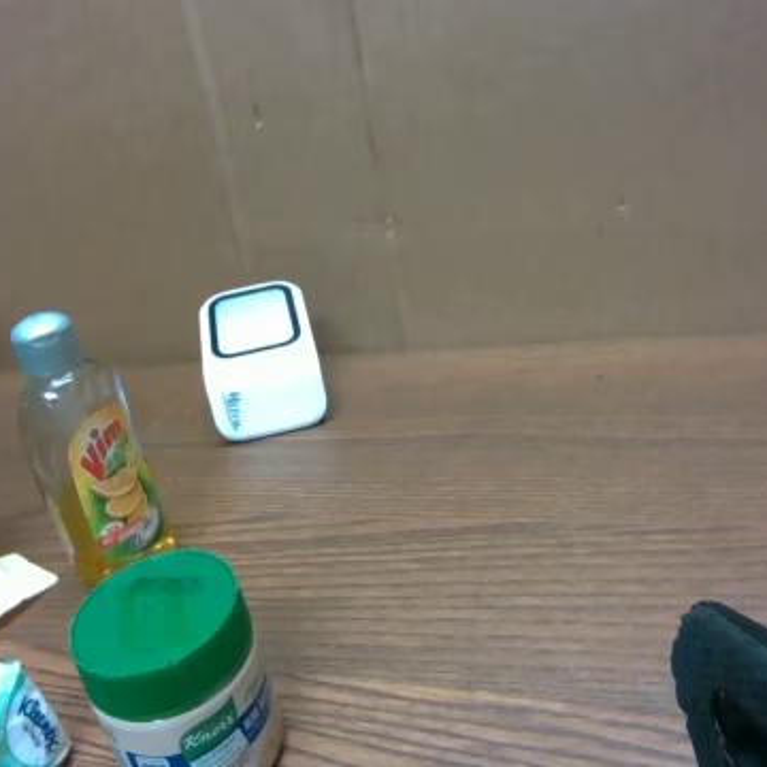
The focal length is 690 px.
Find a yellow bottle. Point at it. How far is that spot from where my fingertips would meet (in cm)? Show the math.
Where the fingertips would meet: at (344, 634), depth ≈ 9.5 cm
Yellow bottle: at (92, 476), depth ≈ 37.2 cm
Ahead = object depth - fingertip depth = 37.2 - 9.5 = 27.7 cm
Right of the fingertips ≈ -13.6 cm
Down from the fingertips ≈ 1.7 cm
Straight-line distance = sqrt(ahead^2 + right^2 + down^2) = sqrt(27.7^2 + (-13.6)^2 + 1.7^2) = 30.9 cm
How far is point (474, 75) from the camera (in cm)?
53.2
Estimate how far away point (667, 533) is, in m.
0.368
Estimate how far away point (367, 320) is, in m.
0.654
